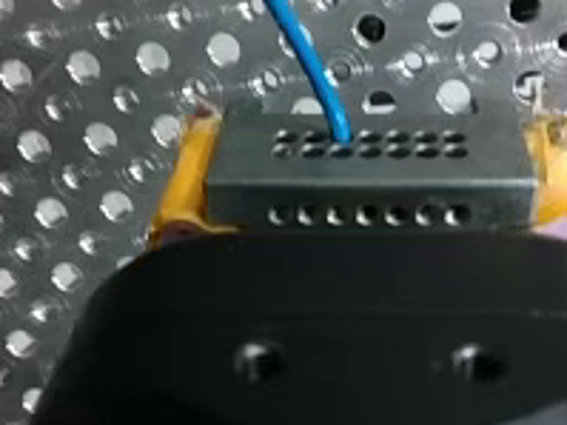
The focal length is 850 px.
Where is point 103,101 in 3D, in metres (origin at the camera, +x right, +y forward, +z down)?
(-0.050, 0.243, -0.031)

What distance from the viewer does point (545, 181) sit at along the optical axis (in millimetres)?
116

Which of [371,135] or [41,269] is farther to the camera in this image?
[41,269]

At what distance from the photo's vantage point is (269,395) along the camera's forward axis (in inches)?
2.76

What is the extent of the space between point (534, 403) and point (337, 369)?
16mm

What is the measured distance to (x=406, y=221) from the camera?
0.11 metres

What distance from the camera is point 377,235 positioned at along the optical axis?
89 millimetres

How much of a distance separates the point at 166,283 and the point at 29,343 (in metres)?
0.20

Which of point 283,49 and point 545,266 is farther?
point 283,49

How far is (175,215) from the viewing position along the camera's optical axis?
115 mm

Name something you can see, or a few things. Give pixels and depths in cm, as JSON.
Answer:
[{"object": "connector", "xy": [368, 161], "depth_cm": 11.4}]

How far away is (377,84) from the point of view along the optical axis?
22.8 cm

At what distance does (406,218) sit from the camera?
11.2 centimetres

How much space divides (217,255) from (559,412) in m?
0.04

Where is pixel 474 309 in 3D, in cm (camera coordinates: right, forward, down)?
(1.8, 7.8, 0.9)

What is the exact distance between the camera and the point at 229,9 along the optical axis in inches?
9.01
